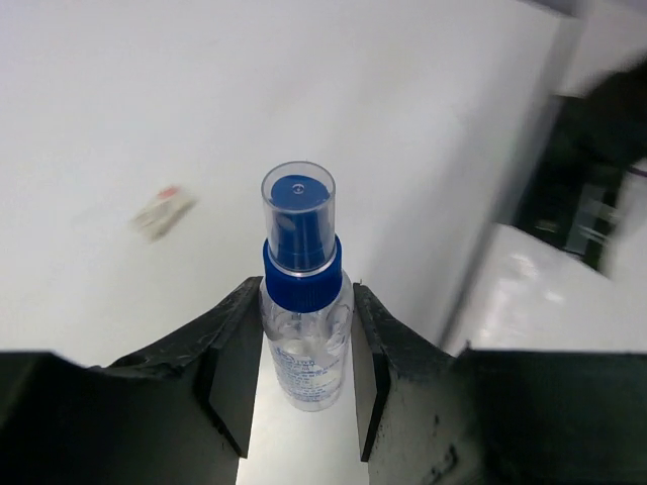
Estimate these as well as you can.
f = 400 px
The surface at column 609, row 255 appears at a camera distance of 43.8 centimeters.
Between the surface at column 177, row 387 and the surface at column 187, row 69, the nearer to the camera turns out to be the surface at column 177, row 387.
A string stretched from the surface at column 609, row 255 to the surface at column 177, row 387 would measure 50.9 centimeters.
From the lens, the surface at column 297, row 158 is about 45.5 centimeters away.
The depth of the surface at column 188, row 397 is 6.5 centimeters.
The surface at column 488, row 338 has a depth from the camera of 39.8 centimeters.
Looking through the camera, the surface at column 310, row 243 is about 9.6 centimeters away.
